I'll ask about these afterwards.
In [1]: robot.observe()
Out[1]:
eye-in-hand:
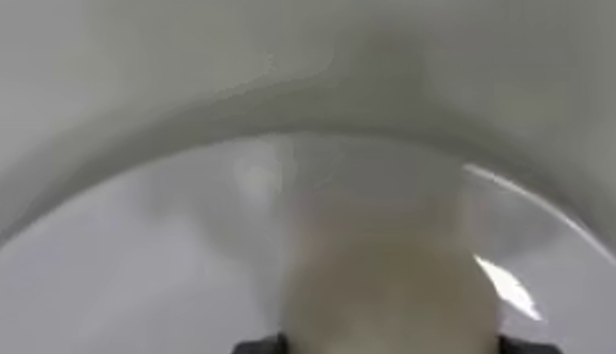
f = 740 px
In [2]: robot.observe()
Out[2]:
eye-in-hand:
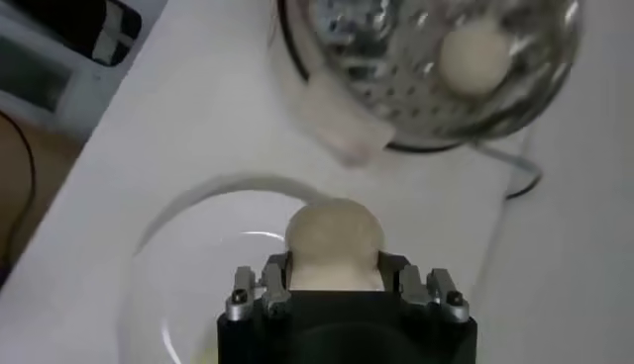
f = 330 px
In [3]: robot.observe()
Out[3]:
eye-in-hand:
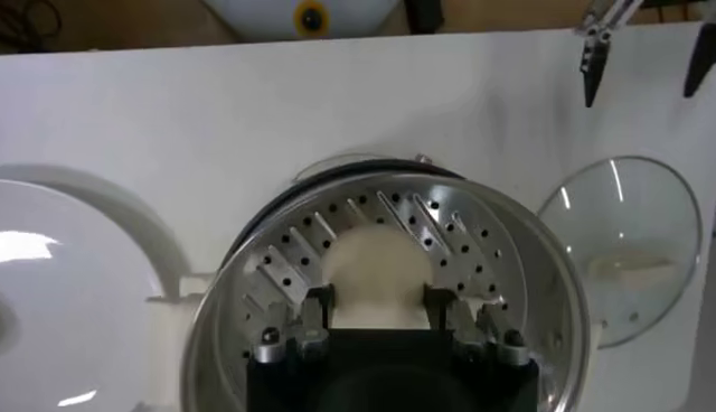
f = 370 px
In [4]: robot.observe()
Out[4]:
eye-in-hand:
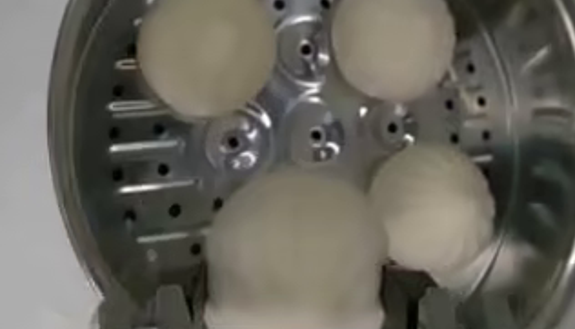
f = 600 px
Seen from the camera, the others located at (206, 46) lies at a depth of 31 cm.
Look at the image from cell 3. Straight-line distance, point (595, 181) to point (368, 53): 35 cm.
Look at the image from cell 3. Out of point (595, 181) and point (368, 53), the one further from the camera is point (595, 181).
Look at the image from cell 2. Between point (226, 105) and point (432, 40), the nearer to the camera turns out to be point (432, 40).
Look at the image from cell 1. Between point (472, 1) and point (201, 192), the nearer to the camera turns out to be point (201, 192).
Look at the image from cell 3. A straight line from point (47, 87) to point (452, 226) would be 42 cm long.
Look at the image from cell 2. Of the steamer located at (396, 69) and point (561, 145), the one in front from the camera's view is the steamer located at (396, 69).
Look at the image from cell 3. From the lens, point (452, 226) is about 31 cm away.
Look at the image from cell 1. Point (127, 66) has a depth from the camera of 26 cm.
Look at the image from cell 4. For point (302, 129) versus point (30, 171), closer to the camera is point (302, 129).
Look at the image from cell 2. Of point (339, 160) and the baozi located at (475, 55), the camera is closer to the baozi located at (475, 55).
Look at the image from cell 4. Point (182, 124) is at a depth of 33 cm.
